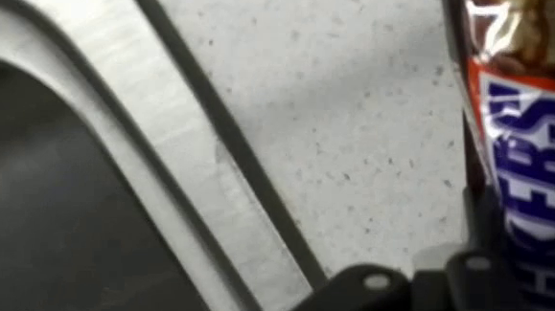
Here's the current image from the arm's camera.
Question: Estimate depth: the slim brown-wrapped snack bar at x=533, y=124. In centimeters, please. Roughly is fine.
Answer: 13cm

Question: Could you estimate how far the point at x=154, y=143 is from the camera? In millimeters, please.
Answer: 263mm

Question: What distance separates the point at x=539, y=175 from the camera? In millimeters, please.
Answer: 130mm

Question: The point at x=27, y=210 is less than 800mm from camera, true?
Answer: yes

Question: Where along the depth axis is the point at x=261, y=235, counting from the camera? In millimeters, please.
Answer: 266mm

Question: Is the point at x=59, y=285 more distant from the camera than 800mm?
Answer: no

